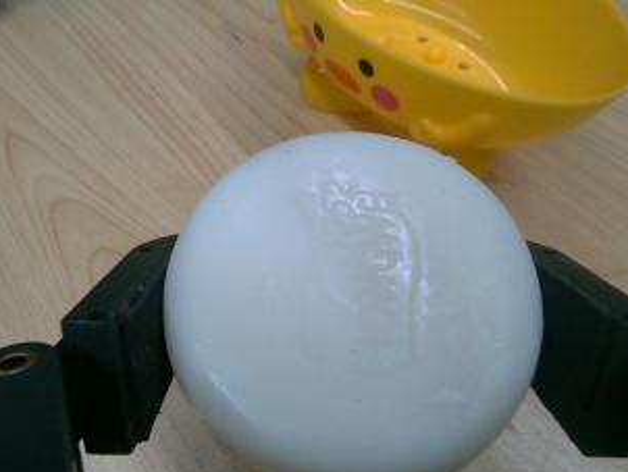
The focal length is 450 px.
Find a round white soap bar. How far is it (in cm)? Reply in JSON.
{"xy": [354, 317], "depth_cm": 7.1}
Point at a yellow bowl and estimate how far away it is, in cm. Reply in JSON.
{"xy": [491, 63], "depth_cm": 16.4}
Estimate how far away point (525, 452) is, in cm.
12.0
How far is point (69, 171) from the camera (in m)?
0.174
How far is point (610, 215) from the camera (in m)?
0.158
